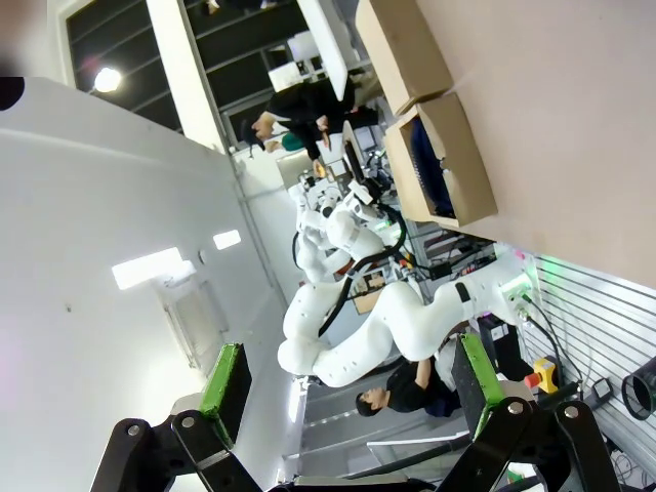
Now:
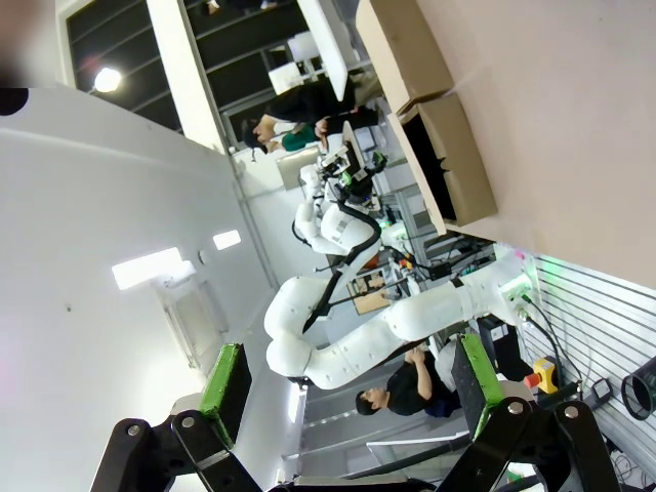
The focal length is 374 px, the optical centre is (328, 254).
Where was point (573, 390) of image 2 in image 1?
[573, 389]
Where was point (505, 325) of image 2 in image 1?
[506, 325]
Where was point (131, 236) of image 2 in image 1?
[131, 236]
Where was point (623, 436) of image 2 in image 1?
[624, 435]
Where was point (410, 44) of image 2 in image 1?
[410, 44]
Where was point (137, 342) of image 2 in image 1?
[138, 342]
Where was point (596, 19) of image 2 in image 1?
[595, 19]
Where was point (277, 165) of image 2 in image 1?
[277, 165]
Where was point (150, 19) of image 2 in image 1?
[149, 19]
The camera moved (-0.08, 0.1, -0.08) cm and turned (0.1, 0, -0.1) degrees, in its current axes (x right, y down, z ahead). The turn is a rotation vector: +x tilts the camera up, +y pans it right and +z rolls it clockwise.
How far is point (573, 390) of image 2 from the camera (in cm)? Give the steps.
Match in image 1: (573, 389)
Lens distortion: too large to triangulate
Depth ≈ 57.4 cm
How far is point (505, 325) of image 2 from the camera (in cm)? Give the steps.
Match in image 1: (506, 325)
Lens distortion: too large to triangulate
Depth ≈ 219.4 cm
